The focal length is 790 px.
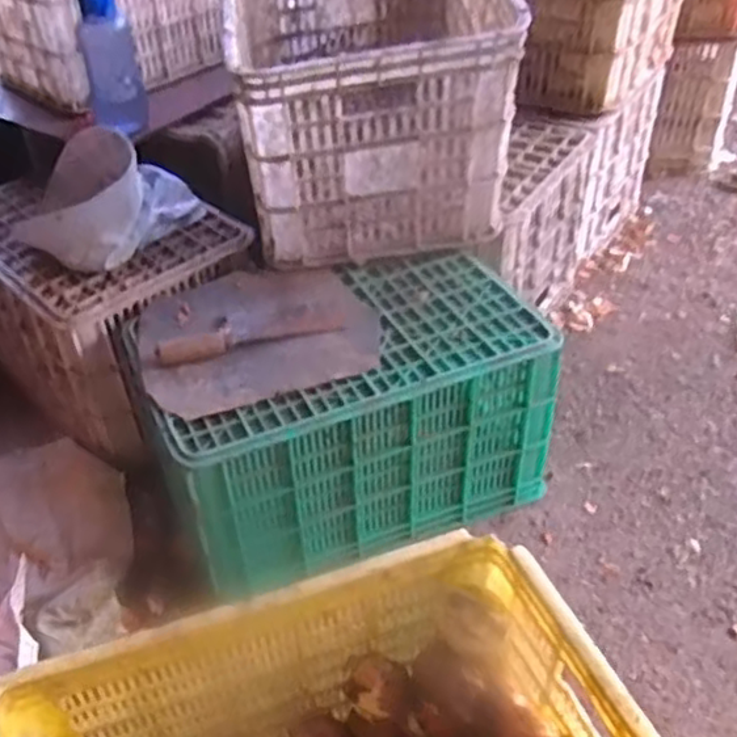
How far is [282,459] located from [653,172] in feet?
4.686

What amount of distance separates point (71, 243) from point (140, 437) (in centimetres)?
29.3

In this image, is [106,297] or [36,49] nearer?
[106,297]

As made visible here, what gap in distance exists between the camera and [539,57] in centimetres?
149.2

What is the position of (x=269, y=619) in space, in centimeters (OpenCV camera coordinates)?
(-9.5, 24.0, 72.2)

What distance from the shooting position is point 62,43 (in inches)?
54.37

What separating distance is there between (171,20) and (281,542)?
1017 millimetres

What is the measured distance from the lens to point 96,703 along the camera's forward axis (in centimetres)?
70.3

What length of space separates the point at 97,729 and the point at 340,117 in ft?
2.541

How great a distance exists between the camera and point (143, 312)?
111.6 centimetres

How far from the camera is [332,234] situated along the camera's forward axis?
1.161 metres

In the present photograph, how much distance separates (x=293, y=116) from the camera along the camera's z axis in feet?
3.384

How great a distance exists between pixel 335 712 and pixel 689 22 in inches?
61.89

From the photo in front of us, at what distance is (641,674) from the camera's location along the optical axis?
967mm

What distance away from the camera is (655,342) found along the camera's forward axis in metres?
1.509

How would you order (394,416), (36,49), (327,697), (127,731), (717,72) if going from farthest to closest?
1. (717,72)
2. (36,49)
3. (394,416)
4. (327,697)
5. (127,731)

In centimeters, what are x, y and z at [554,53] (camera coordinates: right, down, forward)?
(29.9, -51.4, 148.0)

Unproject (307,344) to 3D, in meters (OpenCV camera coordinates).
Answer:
(-0.083, -0.027, 1.041)

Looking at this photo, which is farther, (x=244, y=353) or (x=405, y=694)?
(x=244, y=353)

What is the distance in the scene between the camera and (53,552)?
3.417ft

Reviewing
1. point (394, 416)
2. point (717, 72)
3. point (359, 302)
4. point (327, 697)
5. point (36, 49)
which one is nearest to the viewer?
point (327, 697)

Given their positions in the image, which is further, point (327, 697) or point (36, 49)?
point (36, 49)

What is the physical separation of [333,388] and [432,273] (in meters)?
0.287
